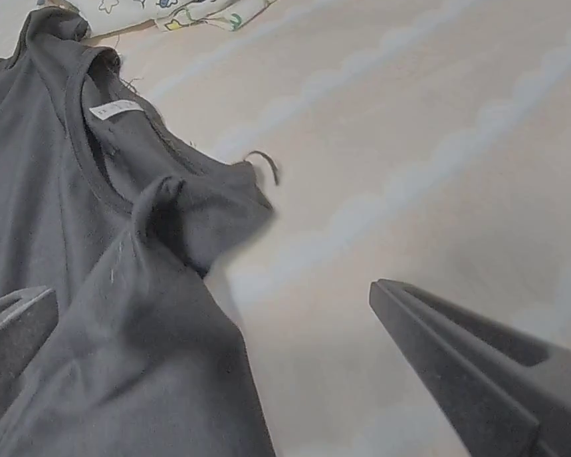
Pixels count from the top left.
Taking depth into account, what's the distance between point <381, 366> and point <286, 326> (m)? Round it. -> I get 0.04 m.
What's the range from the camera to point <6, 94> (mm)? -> The camera is 250 mm from point <6, 94>.
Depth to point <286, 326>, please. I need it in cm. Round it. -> Maybe 14 cm.
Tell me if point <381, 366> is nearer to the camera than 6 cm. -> no
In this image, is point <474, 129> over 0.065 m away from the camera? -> yes
